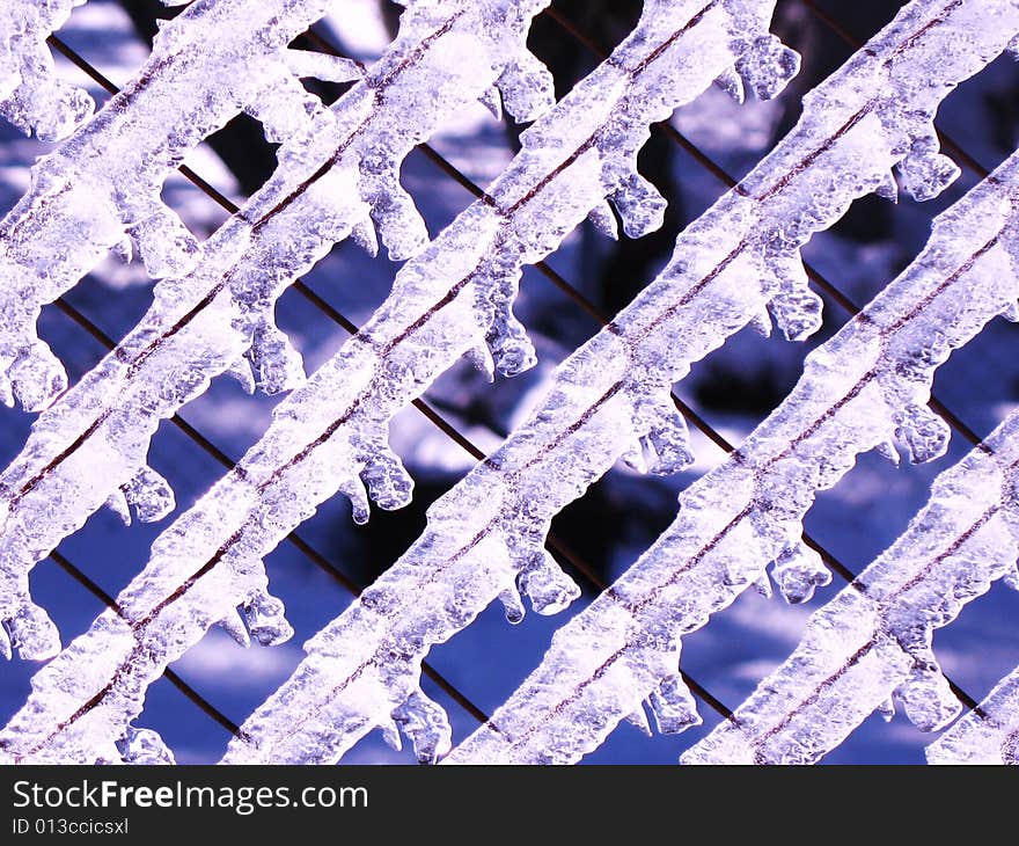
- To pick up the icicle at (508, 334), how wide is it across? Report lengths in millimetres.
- Something like 16 millimetres.
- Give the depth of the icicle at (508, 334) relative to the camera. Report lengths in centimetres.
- Maybe 73.1 centimetres.
